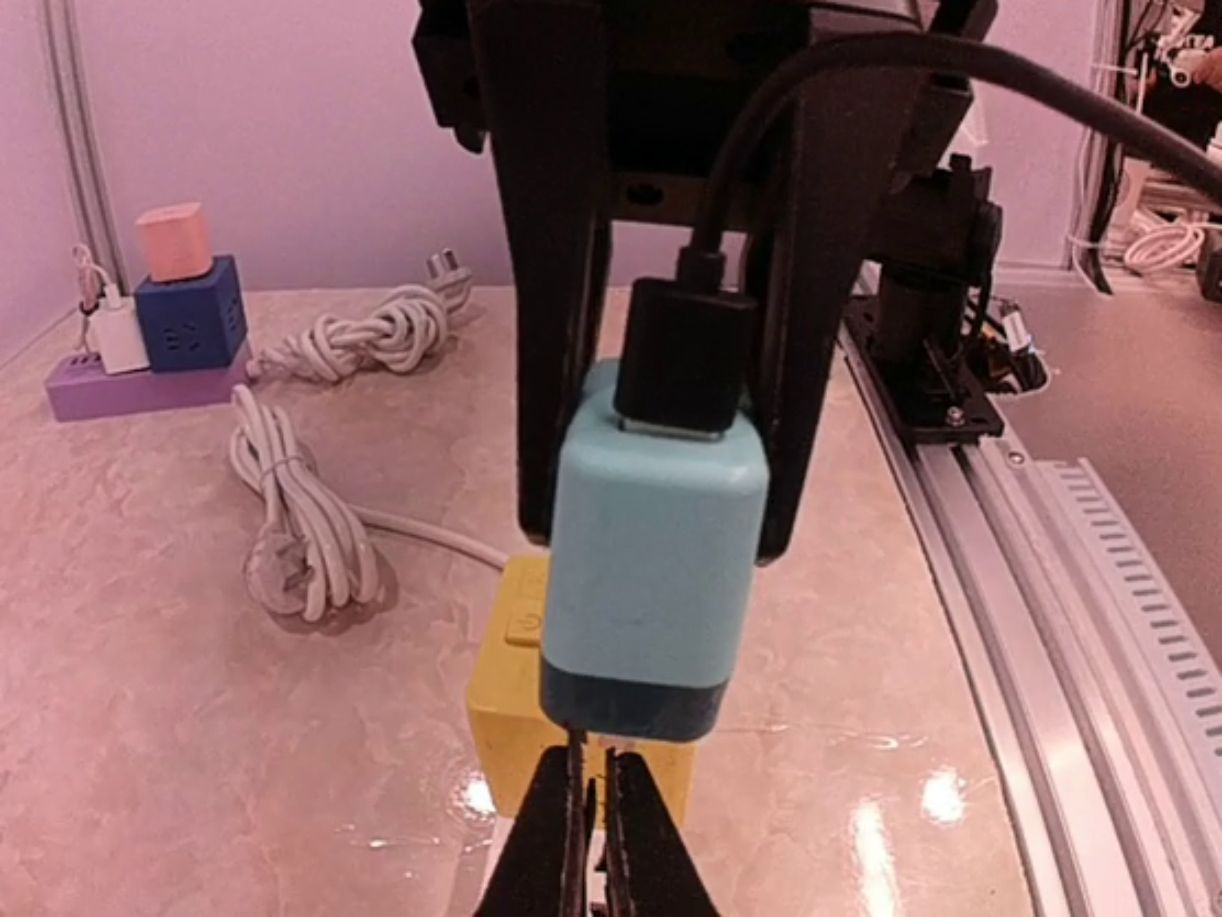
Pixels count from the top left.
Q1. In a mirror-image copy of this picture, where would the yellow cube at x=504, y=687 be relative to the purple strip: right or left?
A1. left

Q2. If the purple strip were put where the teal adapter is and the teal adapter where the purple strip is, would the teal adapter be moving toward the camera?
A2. no

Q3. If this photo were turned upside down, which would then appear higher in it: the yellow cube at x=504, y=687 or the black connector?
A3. the yellow cube

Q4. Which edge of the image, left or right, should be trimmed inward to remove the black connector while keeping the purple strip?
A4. right

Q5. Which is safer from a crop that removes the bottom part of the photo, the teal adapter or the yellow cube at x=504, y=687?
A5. the teal adapter

